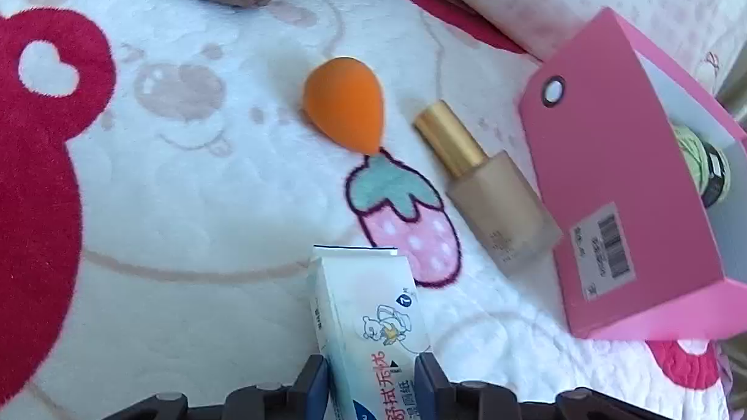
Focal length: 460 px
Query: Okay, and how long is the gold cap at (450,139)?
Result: 4.4 centimeters
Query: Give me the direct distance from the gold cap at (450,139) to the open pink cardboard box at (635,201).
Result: 11.3 centimeters
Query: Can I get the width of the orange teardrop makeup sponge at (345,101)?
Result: 4.3 centimeters
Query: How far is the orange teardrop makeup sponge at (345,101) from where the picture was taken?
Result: 21.4 centimeters
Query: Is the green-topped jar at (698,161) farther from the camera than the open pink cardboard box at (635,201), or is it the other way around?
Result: the green-topped jar
